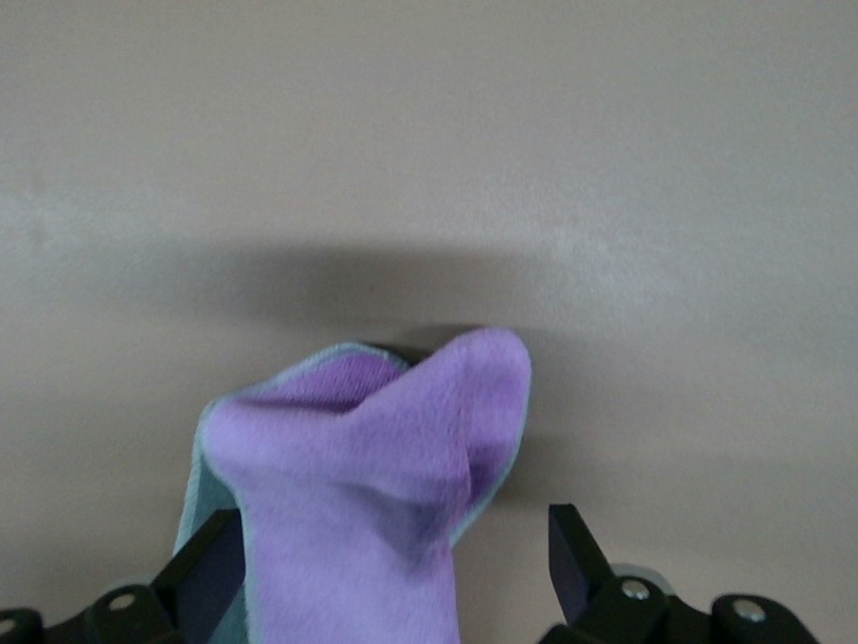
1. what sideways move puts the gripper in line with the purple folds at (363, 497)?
1.4 cm to the left, roughly.
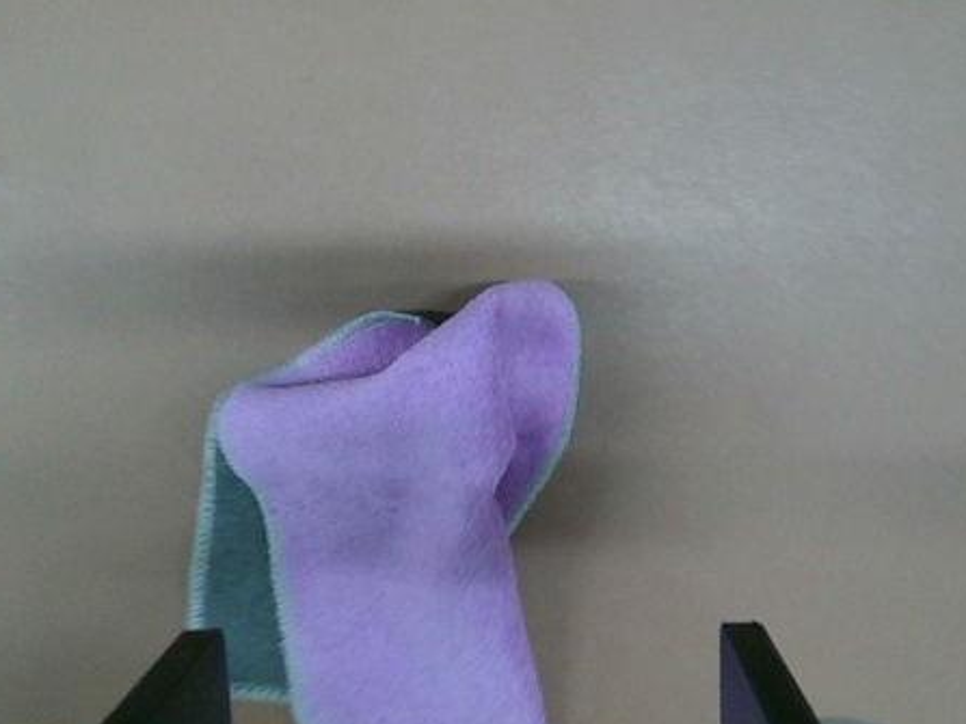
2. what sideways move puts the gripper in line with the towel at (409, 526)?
3.1 cm to the left, roughly.
